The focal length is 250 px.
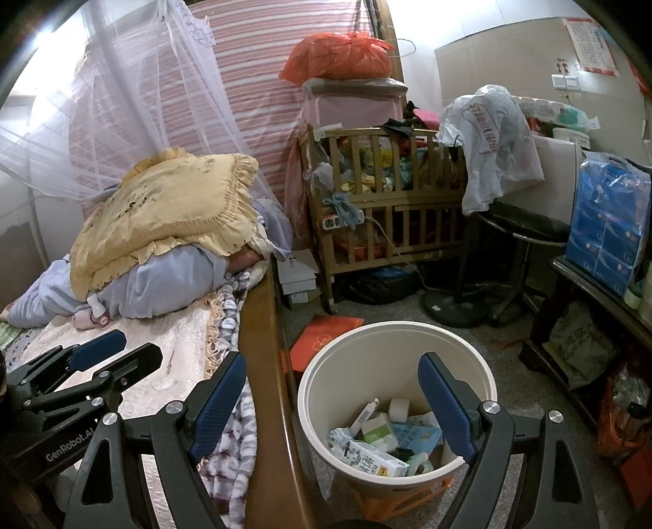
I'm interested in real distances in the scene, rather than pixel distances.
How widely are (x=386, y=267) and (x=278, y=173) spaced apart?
0.922 m

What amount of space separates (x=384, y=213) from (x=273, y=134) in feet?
3.050

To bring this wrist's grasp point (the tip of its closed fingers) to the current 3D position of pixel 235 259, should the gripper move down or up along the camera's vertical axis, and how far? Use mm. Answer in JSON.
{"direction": "up", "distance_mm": 105}

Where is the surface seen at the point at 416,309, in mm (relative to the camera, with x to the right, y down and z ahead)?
(424, 99, 1163)

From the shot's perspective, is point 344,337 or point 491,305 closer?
point 344,337

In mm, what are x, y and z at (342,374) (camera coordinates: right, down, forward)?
(23, 143, 401)

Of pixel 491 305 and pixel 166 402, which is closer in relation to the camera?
pixel 166 402

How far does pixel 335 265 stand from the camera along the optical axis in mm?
1120

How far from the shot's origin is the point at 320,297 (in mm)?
1264

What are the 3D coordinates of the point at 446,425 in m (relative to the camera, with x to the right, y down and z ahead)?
(0.047, 0.054, 0.081)

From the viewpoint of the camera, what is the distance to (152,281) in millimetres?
440

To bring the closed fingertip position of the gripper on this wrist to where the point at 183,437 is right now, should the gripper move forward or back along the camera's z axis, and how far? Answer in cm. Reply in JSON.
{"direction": "back", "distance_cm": 6.6}

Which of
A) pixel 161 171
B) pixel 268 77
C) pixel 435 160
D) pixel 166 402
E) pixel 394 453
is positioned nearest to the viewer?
pixel 166 402

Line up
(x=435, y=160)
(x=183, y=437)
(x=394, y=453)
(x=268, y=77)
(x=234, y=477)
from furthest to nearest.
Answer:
(x=268, y=77) > (x=435, y=160) > (x=394, y=453) > (x=234, y=477) > (x=183, y=437)

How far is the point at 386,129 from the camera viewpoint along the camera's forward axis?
85.1 centimetres

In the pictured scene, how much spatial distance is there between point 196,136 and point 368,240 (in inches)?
32.32

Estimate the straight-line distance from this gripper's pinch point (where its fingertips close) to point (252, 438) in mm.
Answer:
195

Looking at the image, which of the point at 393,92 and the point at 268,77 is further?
the point at 268,77

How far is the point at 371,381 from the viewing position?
1.453ft

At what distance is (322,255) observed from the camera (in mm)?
1124

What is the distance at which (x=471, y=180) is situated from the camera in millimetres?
724

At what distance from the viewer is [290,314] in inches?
46.91

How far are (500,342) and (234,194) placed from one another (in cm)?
111.6

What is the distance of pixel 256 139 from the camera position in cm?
133.8

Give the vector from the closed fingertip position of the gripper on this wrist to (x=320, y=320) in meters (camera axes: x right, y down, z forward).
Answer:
(-0.031, 0.090, 0.881)

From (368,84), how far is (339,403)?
1.282 metres

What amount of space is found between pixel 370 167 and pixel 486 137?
1.601ft
